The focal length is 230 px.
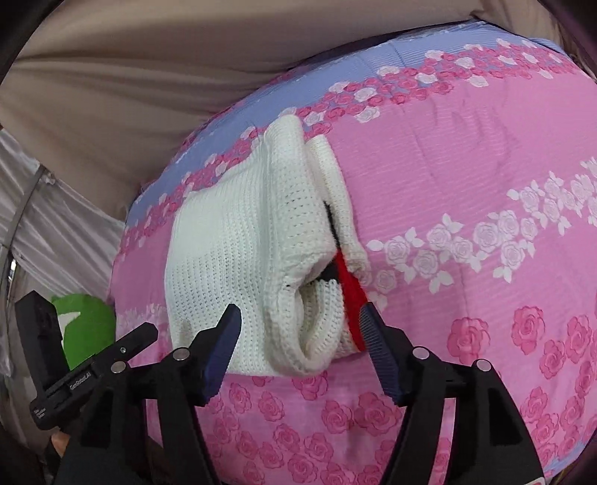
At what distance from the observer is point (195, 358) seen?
73mm

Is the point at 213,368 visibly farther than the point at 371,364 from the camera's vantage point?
No

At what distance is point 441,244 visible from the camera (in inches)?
6.14

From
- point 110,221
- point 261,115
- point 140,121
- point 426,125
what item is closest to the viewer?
point 426,125

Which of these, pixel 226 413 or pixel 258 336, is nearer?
pixel 258 336

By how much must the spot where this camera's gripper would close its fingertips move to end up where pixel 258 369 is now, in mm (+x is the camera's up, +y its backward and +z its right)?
(-51, -25, -31)

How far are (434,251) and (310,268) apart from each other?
0.10 meters

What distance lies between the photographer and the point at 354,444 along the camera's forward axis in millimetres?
132

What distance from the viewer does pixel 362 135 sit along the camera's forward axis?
236mm

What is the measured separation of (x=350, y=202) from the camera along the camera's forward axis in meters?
0.19

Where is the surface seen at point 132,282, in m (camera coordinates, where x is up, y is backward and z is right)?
(-0.075, -0.449, -0.404)

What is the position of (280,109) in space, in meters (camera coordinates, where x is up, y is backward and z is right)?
(0.251, -0.353, -0.034)

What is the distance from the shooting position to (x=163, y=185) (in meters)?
0.54

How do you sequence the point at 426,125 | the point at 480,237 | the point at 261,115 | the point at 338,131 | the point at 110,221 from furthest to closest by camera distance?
the point at 110,221 → the point at 261,115 → the point at 338,131 → the point at 426,125 → the point at 480,237

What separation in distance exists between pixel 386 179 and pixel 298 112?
0.693ft

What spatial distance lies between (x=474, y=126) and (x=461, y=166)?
6.4 cm

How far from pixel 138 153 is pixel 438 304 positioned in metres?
0.85

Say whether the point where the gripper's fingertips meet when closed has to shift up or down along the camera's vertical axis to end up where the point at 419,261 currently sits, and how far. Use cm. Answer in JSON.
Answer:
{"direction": "up", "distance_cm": 2.9}

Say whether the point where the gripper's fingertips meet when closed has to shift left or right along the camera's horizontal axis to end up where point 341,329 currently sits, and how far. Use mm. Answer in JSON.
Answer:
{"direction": "right", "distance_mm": 27}

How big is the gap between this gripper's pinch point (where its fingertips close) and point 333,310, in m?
0.03

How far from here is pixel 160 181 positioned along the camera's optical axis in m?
0.57

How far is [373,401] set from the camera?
5.57 inches

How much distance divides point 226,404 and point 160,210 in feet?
1.52

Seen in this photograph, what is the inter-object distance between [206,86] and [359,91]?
41.1cm

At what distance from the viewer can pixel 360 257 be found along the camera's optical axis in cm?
17.1

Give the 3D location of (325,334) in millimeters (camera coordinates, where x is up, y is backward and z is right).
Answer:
(-54, -142, 17)

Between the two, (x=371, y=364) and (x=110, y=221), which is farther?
(x=110, y=221)
